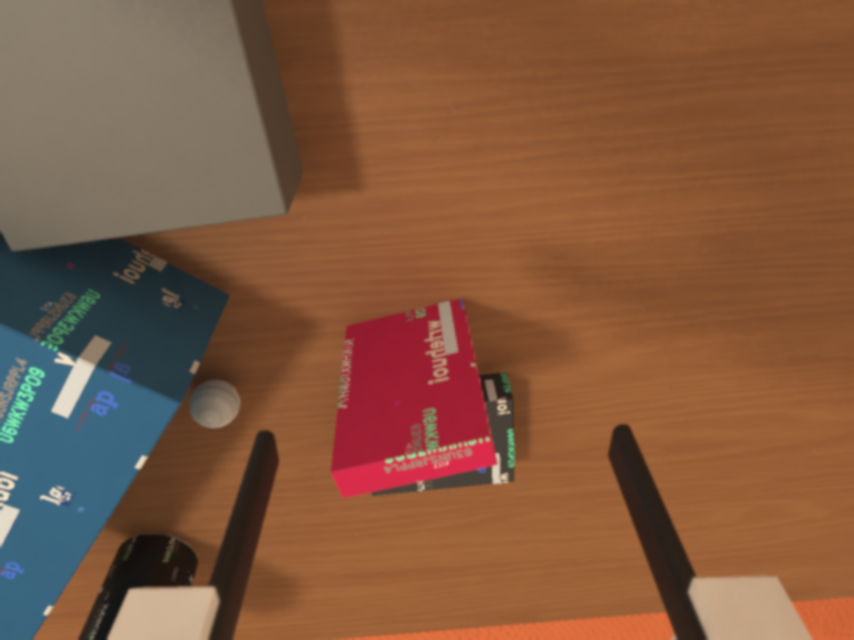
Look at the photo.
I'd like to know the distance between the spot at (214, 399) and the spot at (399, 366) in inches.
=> 4.3 in
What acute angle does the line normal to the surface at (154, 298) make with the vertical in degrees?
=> 90°
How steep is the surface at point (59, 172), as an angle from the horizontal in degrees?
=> 0°
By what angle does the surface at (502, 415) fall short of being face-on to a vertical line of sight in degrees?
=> 0°
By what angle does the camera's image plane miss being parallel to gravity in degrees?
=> 58°
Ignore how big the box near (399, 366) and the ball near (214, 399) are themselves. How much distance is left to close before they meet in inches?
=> 2.7 in
